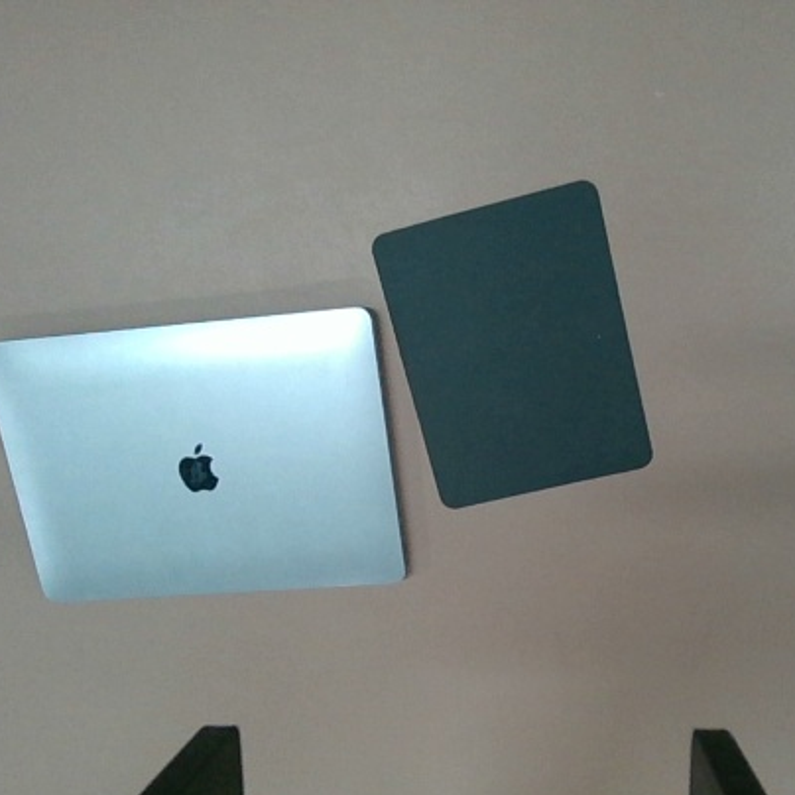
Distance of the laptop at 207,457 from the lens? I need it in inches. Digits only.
22.9

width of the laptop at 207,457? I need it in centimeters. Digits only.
21.0

